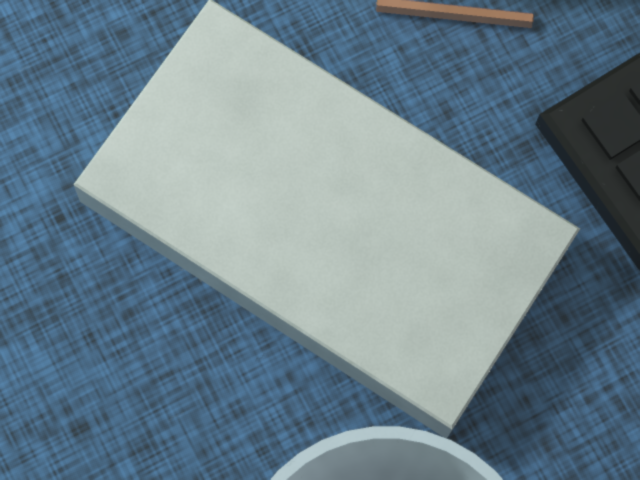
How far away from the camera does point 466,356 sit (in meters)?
0.508

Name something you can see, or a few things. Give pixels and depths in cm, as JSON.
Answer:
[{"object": "box", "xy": [326, 216], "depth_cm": 51.9}]

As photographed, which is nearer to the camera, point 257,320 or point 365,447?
point 365,447

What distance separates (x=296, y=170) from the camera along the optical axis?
0.523 metres

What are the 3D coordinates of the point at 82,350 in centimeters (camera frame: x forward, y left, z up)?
(52.7, 7.5, -3.5)

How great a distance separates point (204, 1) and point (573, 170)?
13.6 centimetres

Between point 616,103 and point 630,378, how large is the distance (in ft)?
0.290

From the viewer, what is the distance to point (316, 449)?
1.352 feet

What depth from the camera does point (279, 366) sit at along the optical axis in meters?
0.527

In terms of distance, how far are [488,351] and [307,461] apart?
11.4 cm

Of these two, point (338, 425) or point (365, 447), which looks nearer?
point (365, 447)

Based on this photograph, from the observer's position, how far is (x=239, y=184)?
522 mm

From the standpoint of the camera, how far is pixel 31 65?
55.2 cm

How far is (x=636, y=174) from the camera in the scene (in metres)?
0.529

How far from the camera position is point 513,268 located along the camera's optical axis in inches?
20.33

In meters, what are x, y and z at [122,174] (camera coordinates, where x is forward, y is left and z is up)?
(0.522, 0.062, 0.021)

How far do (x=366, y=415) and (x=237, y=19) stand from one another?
13.4 cm
